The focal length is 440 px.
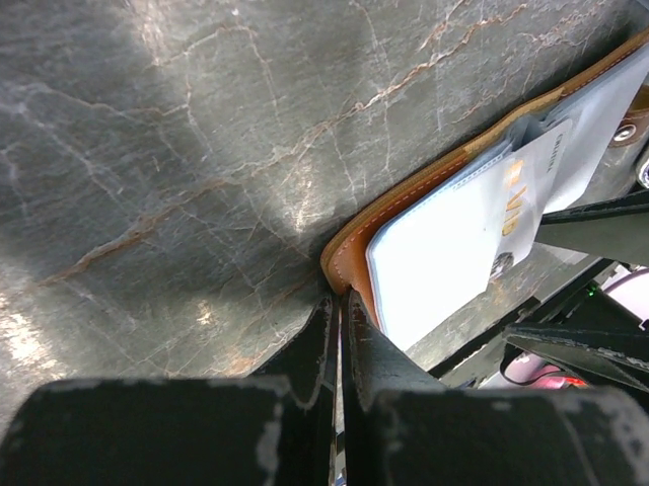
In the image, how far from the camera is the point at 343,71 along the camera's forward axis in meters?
0.09

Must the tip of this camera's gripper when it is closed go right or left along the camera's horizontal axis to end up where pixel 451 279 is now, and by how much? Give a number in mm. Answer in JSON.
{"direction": "right", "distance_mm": 48}

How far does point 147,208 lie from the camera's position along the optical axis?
0.09 metres

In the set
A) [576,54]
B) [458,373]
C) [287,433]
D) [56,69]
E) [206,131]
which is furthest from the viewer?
[458,373]

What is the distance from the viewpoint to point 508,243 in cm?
19.0

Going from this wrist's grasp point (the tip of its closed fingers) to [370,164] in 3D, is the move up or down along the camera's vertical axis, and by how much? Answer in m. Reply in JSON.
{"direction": "up", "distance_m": 0.040}

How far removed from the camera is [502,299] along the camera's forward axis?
29.8cm

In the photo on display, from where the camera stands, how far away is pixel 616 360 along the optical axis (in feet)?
0.50

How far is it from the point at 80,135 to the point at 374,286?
9.9cm

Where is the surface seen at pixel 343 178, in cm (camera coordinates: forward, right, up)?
(11.6, 0.5, 1.7)

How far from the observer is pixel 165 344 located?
0.12 m

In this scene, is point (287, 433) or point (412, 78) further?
point (412, 78)

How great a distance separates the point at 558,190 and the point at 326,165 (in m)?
0.13

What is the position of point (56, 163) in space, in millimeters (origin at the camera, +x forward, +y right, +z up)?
(72, -42, 13)

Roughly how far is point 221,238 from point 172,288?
0.02 m

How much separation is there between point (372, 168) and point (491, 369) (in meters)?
0.36

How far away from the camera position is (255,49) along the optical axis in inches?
3.10

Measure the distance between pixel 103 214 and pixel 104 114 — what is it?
19 mm

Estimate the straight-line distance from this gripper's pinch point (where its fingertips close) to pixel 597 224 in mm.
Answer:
117

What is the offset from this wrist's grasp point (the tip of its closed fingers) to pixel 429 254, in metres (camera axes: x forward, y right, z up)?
(0.006, 0.032, 0.015)

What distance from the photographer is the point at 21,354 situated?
9.1 cm

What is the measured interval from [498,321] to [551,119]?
8.61 inches

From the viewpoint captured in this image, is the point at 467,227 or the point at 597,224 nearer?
the point at 467,227

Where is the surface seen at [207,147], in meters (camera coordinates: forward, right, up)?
(0.086, -0.022, 0.018)

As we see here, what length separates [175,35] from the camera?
0.07 m

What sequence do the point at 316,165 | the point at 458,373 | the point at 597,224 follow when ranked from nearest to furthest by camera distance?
1. the point at 316,165
2. the point at 597,224
3. the point at 458,373

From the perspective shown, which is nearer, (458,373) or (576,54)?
(576,54)
